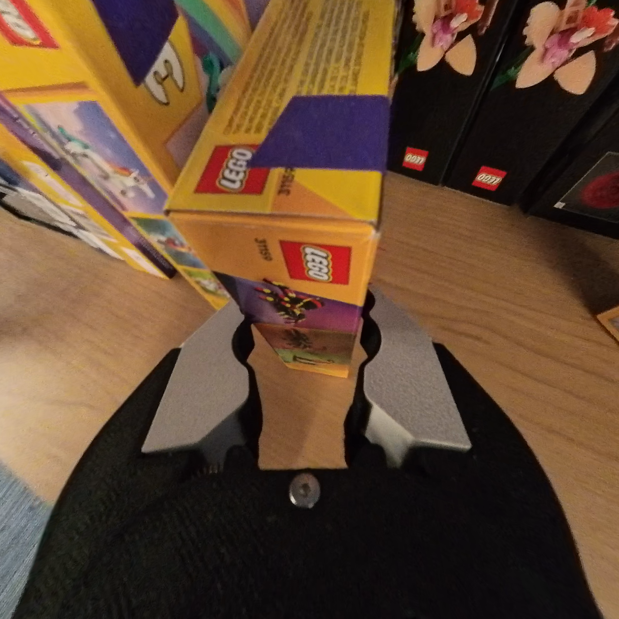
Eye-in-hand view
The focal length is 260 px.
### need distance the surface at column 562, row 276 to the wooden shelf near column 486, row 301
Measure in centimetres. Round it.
7

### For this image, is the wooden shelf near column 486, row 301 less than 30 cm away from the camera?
Yes.

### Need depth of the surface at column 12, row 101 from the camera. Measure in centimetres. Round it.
8

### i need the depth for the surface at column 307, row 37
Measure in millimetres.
80

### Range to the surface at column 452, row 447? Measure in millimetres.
61

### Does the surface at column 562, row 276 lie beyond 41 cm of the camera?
No.

